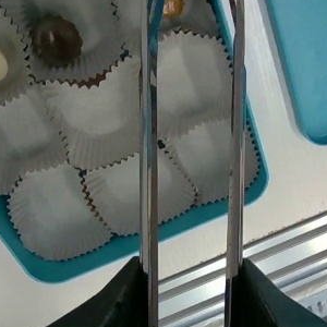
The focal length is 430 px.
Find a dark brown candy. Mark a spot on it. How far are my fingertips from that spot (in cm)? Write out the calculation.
Where the fingertips would meet: at (189, 267), depth ≈ 14.9 cm
Dark brown candy: at (55, 39), depth ≈ 26.0 cm
Forward = object depth - fingertip depth = 26.0 - 14.9 = 11.1 cm
Right of the fingertips ≈ -8.5 cm
Down from the fingertips ≈ -12.5 cm
Straight-line distance = √(forward² + right² + down²) = √(11.1² + (-8.5)² + (-12.5)²) = 18.8 cm
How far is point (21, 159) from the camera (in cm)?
30.2
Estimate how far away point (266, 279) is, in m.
0.119
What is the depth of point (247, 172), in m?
0.322
